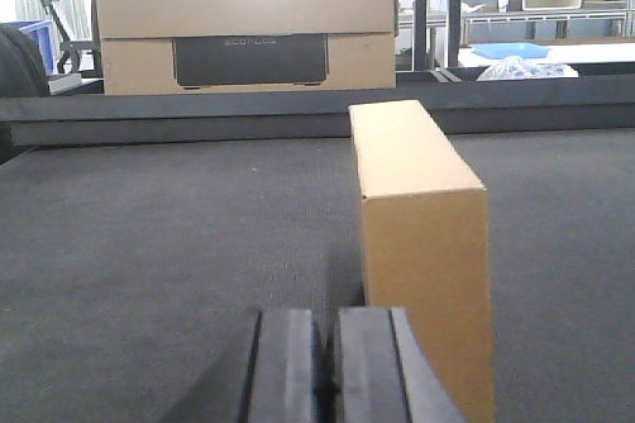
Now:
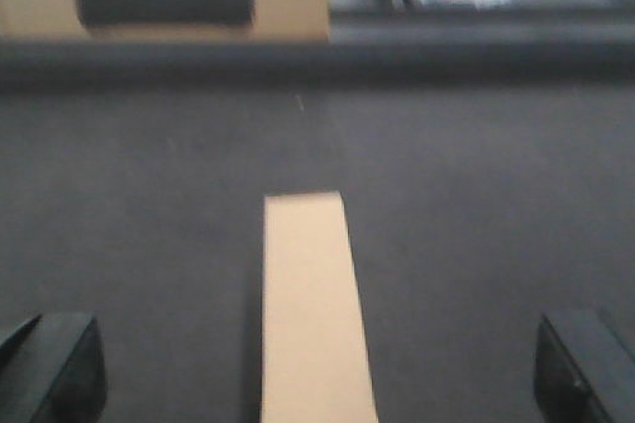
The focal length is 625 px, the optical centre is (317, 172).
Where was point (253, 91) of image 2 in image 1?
[326, 134]
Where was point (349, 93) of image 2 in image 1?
hidden
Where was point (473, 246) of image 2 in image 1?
[551, 220]
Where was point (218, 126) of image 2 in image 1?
[294, 153]
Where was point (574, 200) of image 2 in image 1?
out of view
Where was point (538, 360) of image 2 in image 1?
on the gripper
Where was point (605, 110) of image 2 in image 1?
out of view
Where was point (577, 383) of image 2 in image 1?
on the gripper
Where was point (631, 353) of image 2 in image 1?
on the gripper
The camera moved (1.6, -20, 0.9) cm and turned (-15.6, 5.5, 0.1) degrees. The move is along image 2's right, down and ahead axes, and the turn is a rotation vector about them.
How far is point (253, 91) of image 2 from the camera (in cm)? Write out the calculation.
In image 1: (326, 134)
Lens distortion: small
Corrected for the turn = (326, 134) rotated by (15.6, -5.5, -0.1) degrees = (264, -45)
Disparity in y = -45 - 91 = -136 px
Pixels from centre = -45 - 172 = -217 px
Depth = (focal length * move down - pixels from centre * move ahead) / disparity = (625 * (-20) - (-217) * 0.9) / (-136) = (-12500 - (-195.3)) / (-136) = -12304.7 / (-136) = 90.5 cm
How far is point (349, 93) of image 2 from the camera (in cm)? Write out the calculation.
In image 1: hidden, so can't triangulate
Depth by eye: about 90.9 cm
